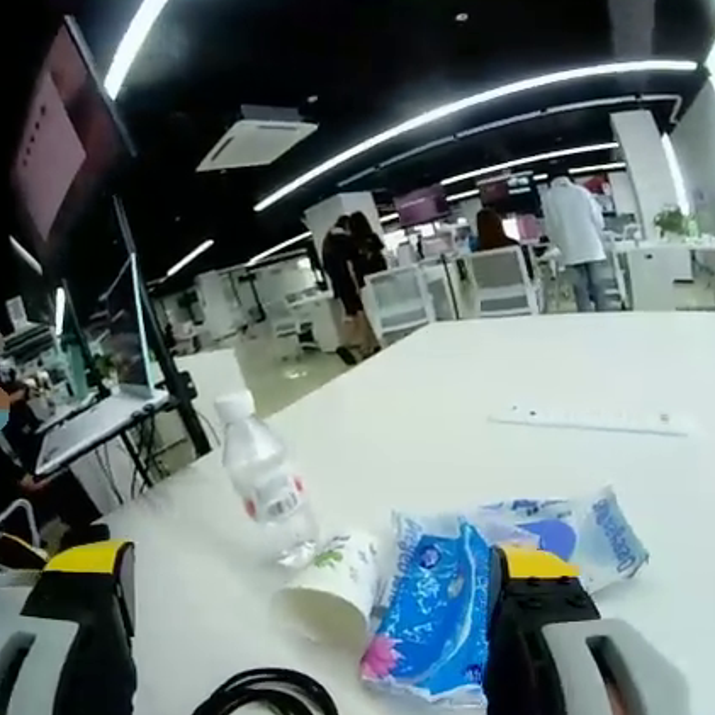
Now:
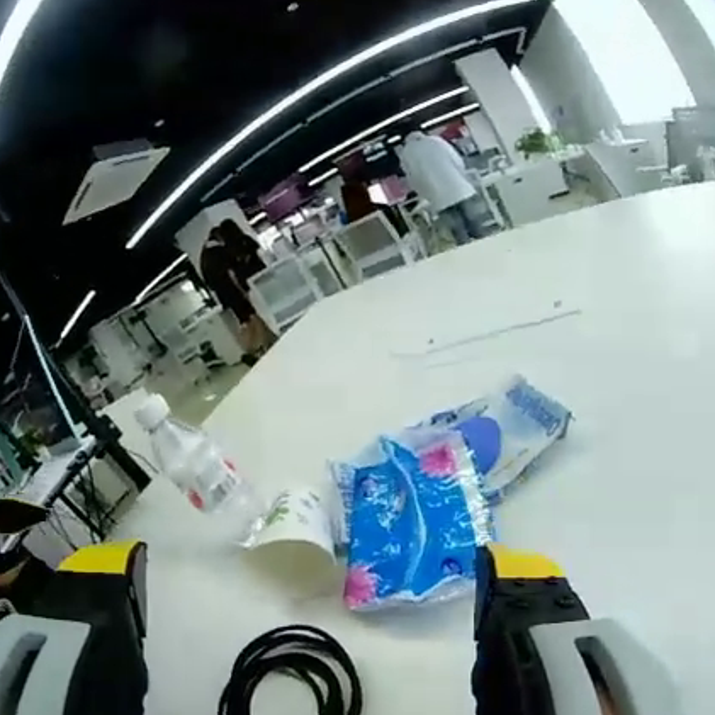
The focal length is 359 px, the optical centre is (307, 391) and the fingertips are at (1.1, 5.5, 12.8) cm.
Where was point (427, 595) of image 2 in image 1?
[441, 697]
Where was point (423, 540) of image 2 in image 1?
[462, 640]
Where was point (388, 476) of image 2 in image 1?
[453, 555]
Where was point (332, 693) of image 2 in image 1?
out of view
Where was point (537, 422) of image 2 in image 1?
[614, 551]
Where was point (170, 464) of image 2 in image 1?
[234, 459]
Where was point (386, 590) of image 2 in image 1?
[404, 671]
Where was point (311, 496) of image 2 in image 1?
[370, 549]
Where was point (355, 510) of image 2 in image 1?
[407, 576]
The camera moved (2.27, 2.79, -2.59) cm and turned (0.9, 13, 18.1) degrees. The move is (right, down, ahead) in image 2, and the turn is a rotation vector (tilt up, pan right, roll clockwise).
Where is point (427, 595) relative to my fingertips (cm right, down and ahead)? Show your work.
In image 1: (441, 697)
Lens distortion: too large to triangulate
Estimated depth ≈ 17.8 cm
Right of the camera ≈ 7.1 cm
Down from the camera ≈ 12.0 cm
From the fingertips = (right, down, depth) − fingertips = (7.1, 12.0, 17.8) − (1.1, 5.5, 12.8) = (6.0, 6.5, 5.0) cm
If I closed now, would that point be between the fingertips? no
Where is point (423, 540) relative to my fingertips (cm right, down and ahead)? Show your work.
In image 1: (462, 640)
Lens distortion: too large to triangulate
Estimated depth ≈ 20.9 cm
Right of the camera ≈ 7.5 cm
Down from the camera ≈ 9.7 cm
From the fingertips = (right, down, depth) − fingertips = (7.5, 9.7, 20.9) − (1.1, 5.5, 12.8) = (6.4, 4.2, 8.1) cm
If I closed now, would that point be between the fingertips? no
